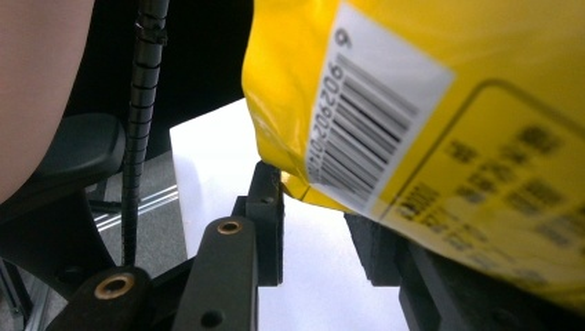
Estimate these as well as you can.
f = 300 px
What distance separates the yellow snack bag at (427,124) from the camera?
4.6 cm

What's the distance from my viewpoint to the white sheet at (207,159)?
32.5 cm

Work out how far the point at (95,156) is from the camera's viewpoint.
22.3 cm

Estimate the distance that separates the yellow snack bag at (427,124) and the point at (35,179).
25.7 cm

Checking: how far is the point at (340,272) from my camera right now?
21.3 cm

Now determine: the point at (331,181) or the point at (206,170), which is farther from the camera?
The point at (206,170)

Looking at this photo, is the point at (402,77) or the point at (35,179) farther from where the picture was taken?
The point at (35,179)

